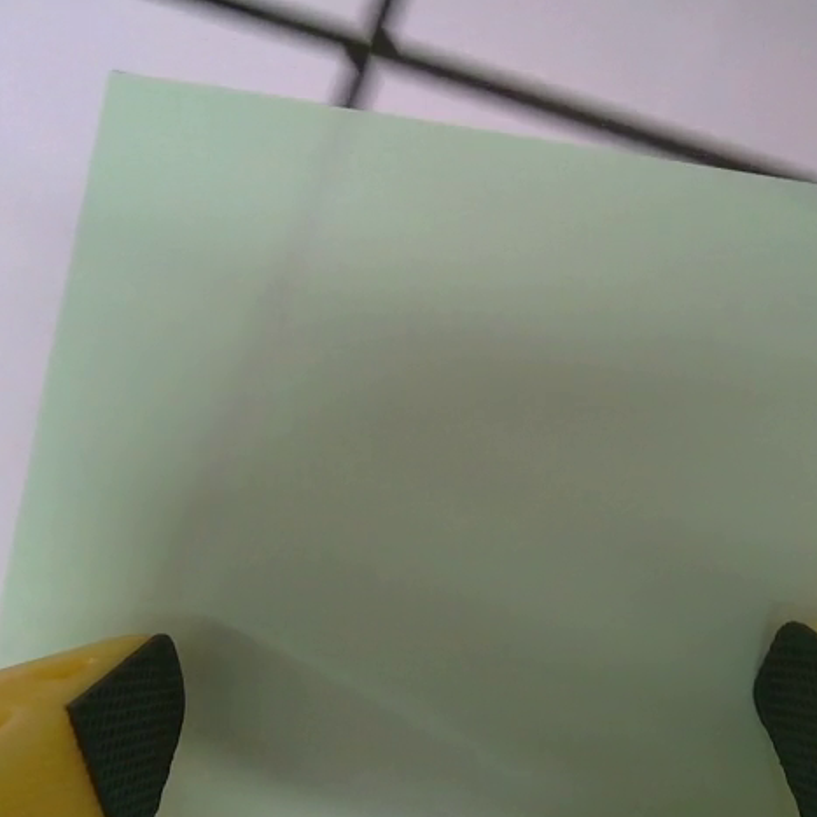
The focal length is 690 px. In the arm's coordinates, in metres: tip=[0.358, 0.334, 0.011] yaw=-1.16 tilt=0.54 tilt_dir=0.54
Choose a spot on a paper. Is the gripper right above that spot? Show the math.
Paper: at (471, 436)
Spot straight below the gripper: (476, 666)
Offset right in the picture ≈ 0.001 m
Offset up in the picture ≈ 0.031 m
Picture right, in the arm's axes = (cos(yaw), sin(yaw)) = (cos(-1.16), sin(-1.16)) = (0.399, -0.917)
Picture up, in the arm's axes = (-sin(yaw), cos(yaw)) = (0.917, 0.399)
Move = offset right × picture right + offset up × picture up = 0.001 × (0.399, -0.917) + 0.031 × (0.917, 0.399) = (0.029, 0.011) m
Target = tip + move = (0.358, 0.334) + (0.029, 0.011) = (0.387, 0.345) m
Distance to move = √(0.029² + 0.011²) = 0.031 m
Lined up (within 0.02 m)? 0.031 ≥ 0.02, so no
